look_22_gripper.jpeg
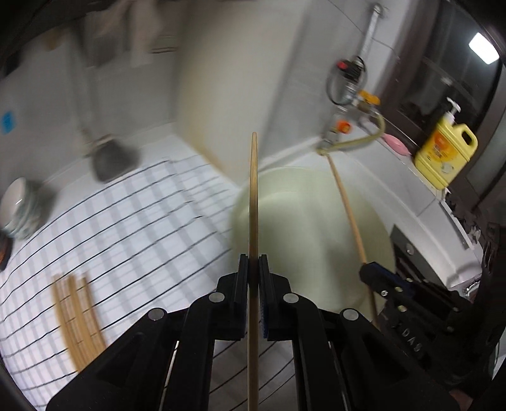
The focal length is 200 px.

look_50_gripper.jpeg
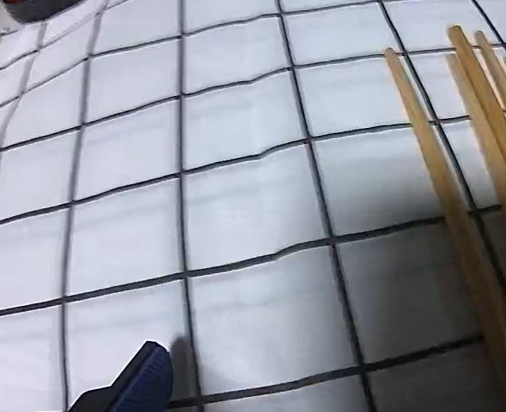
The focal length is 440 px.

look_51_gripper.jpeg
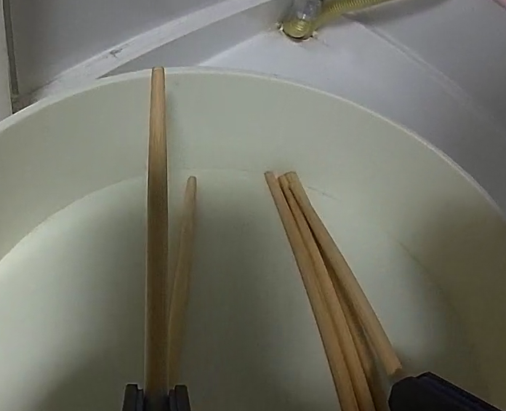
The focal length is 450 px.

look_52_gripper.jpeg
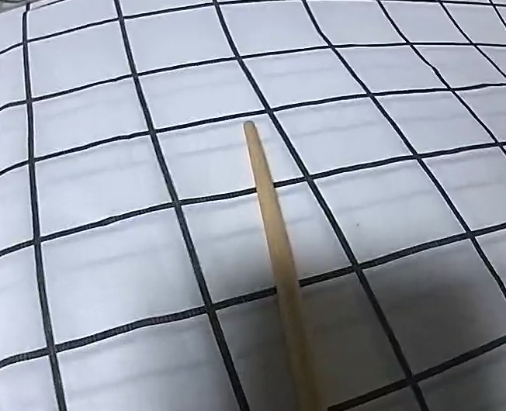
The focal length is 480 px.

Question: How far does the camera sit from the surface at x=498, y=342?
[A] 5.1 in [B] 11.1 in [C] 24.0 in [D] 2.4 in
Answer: [A] 5.1 in

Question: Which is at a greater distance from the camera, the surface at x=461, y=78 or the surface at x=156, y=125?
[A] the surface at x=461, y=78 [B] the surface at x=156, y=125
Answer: [A] the surface at x=461, y=78

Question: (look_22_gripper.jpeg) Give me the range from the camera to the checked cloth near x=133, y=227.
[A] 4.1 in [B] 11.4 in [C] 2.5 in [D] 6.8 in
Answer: [B] 11.4 in

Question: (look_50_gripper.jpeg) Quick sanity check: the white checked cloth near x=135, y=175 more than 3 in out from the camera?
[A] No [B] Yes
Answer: [B] Yes

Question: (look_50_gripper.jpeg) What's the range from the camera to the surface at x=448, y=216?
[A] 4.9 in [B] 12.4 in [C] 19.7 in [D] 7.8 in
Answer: [A] 4.9 in

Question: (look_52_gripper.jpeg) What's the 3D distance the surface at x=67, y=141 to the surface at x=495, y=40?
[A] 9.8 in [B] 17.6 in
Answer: [A] 9.8 in

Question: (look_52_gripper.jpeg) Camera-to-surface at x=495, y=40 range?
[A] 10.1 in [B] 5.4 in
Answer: [A] 10.1 in

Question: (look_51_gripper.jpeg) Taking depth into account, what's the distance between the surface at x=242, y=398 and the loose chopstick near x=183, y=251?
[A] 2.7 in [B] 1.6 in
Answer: [A] 2.7 in

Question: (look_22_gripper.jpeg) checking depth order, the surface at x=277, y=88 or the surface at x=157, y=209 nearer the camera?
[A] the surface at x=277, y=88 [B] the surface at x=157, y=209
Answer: [A] the surface at x=277, y=88

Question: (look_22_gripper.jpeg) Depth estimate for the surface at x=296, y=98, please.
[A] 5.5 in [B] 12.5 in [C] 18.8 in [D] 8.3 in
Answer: [B] 12.5 in

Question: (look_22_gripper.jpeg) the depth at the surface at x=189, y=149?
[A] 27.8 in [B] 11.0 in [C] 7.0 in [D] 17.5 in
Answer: [D] 17.5 in

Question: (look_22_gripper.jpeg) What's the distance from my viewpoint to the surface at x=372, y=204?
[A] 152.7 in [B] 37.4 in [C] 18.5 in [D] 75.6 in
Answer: [C] 18.5 in

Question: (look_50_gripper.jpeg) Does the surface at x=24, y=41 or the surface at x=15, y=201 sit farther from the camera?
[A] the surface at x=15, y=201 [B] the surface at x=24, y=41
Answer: [B] the surface at x=24, y=41

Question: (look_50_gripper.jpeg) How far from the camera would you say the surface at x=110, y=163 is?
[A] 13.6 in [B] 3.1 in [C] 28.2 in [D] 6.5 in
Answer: [D] 6.5 in

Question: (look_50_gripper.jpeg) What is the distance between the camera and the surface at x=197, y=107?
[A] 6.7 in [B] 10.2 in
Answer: [A] 6.7 in

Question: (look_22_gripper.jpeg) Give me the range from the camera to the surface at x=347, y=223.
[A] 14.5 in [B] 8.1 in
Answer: [A] 14.5 in

